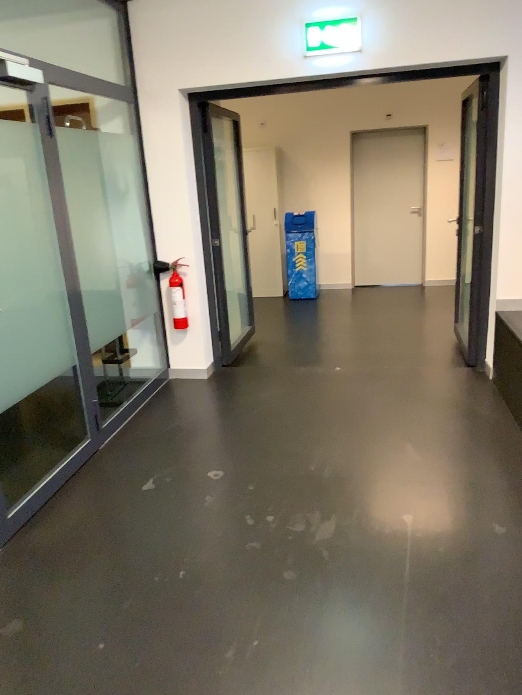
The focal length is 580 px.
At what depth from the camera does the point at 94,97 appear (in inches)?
157

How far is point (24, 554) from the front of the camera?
2.43 meters

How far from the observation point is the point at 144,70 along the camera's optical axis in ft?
12.7

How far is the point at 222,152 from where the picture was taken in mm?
4788

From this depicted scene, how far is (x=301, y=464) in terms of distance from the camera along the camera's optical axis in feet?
9.92

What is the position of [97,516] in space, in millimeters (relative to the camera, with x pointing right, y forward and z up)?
(-752, 2669, -777)

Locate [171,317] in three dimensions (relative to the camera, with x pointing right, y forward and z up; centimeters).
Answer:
(-68, 435, 22)

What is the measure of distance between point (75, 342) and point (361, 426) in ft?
5.54

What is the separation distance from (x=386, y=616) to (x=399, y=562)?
296mm

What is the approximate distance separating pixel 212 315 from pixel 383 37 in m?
2.19

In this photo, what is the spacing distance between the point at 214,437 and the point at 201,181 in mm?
1874

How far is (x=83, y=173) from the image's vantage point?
12.7ft

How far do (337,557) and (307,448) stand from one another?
3.14 ft

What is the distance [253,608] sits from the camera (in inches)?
80.2

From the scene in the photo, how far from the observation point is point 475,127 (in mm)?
3816

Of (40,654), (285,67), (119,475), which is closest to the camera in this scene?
(40,654)

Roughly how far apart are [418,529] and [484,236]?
2373 mm

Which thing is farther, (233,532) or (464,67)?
(464,67)

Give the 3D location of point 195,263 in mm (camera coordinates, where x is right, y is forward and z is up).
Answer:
(-475, 4194, 612)

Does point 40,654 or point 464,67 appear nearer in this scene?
point 40,654

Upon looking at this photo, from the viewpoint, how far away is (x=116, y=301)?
4.36m

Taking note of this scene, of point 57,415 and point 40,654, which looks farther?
point 57,415

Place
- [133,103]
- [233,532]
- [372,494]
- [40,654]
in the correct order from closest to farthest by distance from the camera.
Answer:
[40,654]
[233,532]
[372,494]
[133,103]
